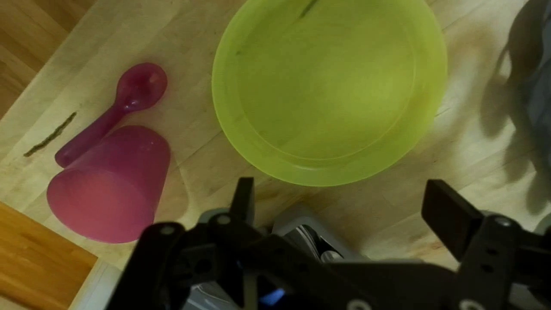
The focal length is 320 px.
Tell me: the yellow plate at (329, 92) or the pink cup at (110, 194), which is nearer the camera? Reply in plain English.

The pink cup is the nearer one.

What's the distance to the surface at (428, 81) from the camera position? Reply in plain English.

Maybe 10.0 inches.

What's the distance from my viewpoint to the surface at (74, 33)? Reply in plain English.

Somewhere near 9.7 inches.

